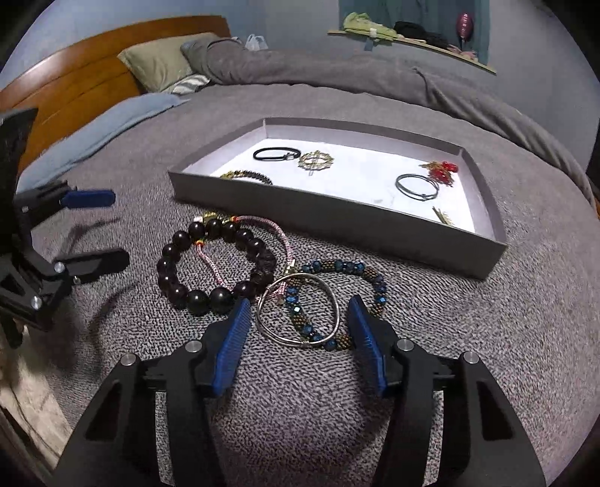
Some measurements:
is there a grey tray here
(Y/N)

Y.

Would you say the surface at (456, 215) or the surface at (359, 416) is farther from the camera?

The surface at (456, 215).

